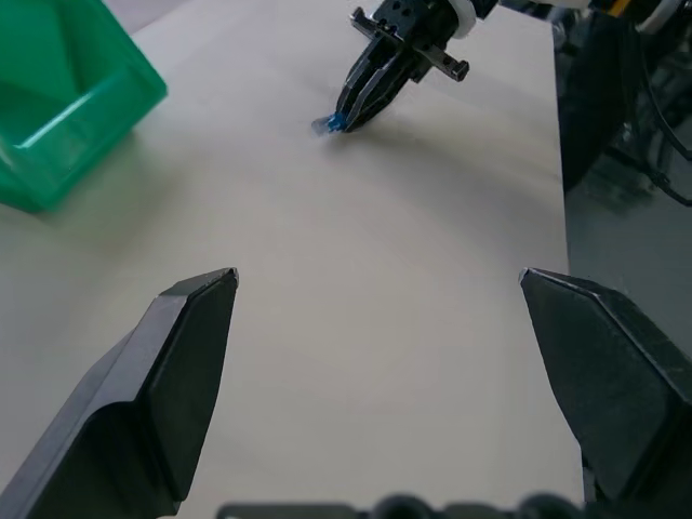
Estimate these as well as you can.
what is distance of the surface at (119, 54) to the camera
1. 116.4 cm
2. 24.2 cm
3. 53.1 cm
2
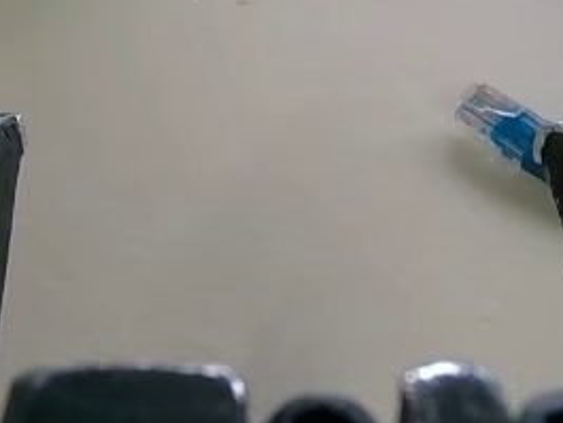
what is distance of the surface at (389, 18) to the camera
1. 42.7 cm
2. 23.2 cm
2
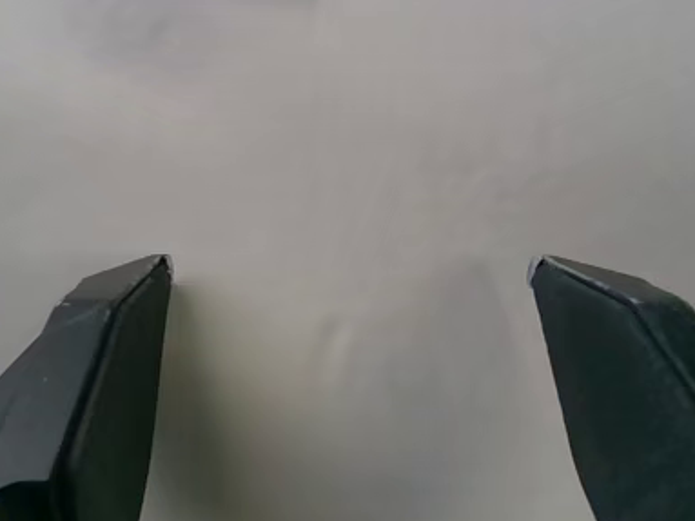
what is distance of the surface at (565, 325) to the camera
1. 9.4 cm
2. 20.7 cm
1
